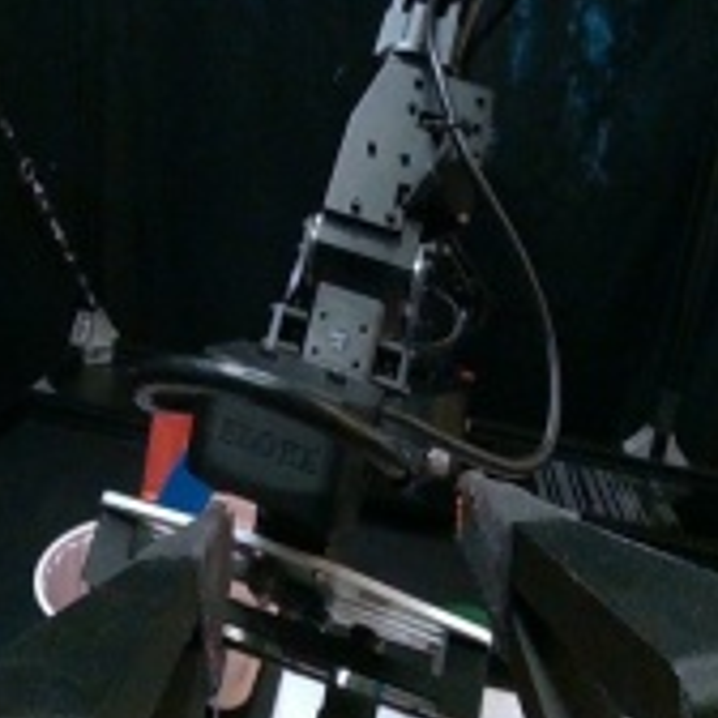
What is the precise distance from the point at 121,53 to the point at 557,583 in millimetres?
1006

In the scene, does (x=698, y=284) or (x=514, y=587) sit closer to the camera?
(x=514, y=587)

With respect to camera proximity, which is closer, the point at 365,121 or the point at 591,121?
the point at 365,121

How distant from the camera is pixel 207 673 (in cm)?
12.0

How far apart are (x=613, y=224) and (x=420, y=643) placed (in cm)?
78.6

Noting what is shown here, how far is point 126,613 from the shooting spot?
0.094 m

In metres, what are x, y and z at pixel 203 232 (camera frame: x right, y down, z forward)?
(-0.234, -0.140, 0.998)

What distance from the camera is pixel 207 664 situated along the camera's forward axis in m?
0.120

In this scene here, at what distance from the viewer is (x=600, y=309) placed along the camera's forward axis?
0.937 metres

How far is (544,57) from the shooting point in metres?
0.884

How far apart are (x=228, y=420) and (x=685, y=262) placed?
0.842 meters

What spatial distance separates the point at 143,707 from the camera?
0.087m

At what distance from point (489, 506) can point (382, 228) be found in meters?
0.164

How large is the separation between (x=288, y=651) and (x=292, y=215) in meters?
0.795

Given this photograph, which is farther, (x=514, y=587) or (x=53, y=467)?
(x=53, y=467)

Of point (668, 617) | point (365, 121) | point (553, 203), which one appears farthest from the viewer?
point (553, 203)

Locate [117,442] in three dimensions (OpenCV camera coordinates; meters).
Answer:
(-0.286, 0.074, 0.777)

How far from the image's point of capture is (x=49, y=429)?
0.780m

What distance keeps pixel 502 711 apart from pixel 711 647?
0.479m

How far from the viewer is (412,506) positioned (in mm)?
736

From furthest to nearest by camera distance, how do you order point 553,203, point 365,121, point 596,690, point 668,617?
point 553,203, point 365,121, point 596,690, point 668,617

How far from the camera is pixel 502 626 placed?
128 millimetres

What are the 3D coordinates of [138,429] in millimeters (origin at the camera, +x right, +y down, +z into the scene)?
(-266, 64, 795)
